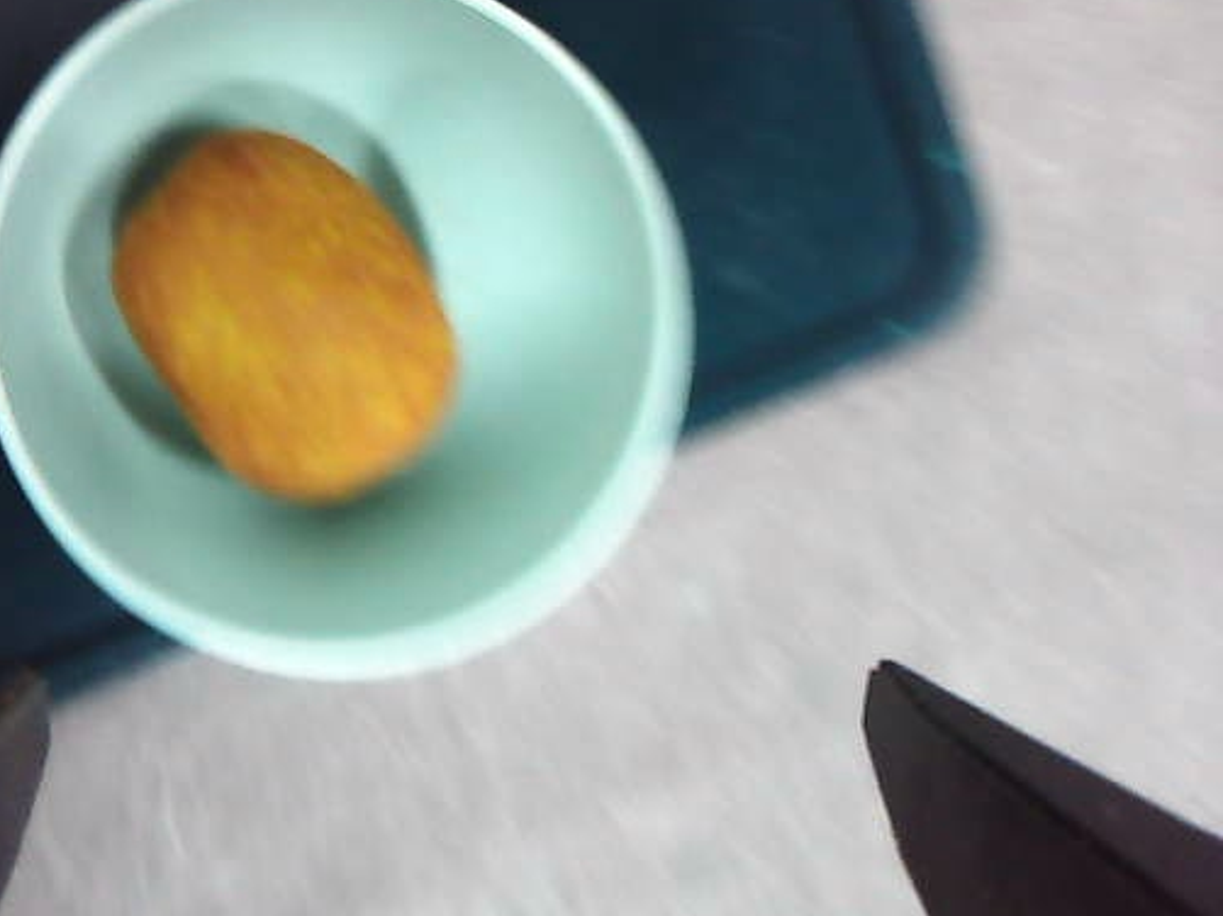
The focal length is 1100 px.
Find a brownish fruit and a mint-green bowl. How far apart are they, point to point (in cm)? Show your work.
Brownish fruit: at (278, 298), depth ~ 20.1 cm
Mint-green bowl: at (376, 59), depth ~ 21.6 cm
Offset in the image plane ~ 5.1 cm
Depth offset = 21.6 - 20.1 = 1.5 cm
Distance = sqrt(offset in the image plane**2 + depth offset**2) = sqrt(5.1**2 + 1.5**2) = 5.3 cm
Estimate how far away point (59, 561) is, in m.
0.239
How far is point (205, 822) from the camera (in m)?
0.255
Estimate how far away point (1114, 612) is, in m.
0.284
